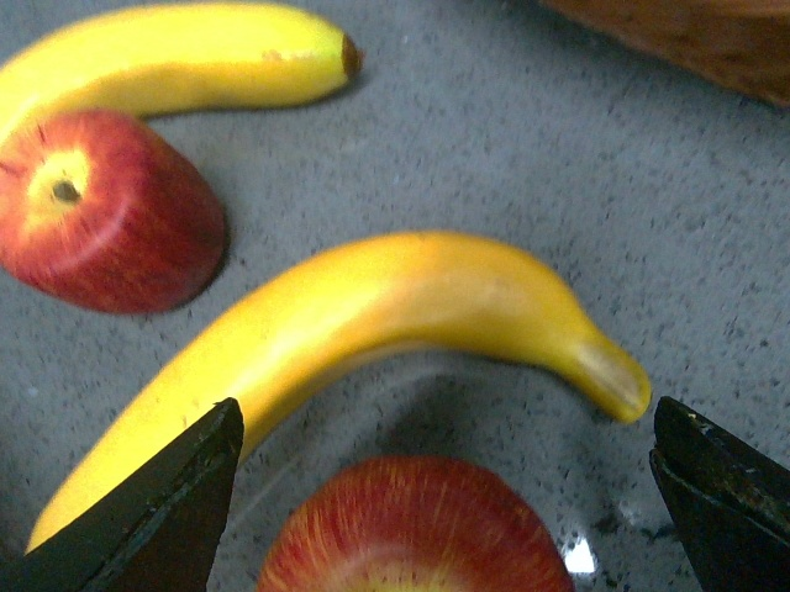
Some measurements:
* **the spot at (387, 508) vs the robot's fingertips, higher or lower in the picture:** Lower.
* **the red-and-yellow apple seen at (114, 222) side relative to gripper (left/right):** Left.
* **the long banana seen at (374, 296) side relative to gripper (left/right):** Left.
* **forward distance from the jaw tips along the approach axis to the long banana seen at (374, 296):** 4.9 cm.
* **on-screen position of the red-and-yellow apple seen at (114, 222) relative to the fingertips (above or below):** Above.
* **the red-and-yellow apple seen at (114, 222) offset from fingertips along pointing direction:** 6.3 cm.
